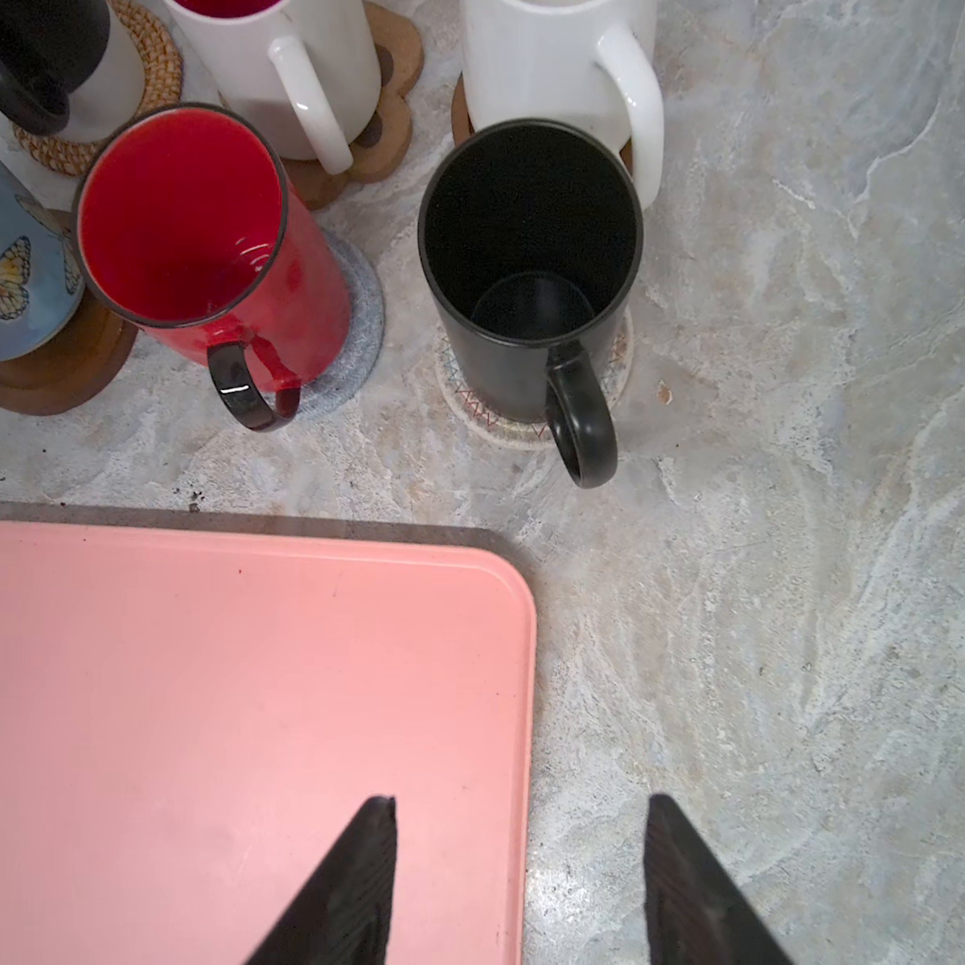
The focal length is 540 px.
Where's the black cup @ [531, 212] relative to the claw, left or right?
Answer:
right
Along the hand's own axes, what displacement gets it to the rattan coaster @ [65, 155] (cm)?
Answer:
25.8 cm to the left, 12.4 cm up, 32.0 cm forward
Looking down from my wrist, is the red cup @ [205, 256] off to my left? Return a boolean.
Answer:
true
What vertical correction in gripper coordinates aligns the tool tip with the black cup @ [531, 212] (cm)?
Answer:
9.3 cm up
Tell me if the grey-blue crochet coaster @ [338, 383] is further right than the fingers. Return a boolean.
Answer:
false
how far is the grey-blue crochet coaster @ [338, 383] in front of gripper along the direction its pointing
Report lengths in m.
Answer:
about 0.233 m
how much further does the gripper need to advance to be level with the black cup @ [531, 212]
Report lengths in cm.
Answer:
about 21.2 cm
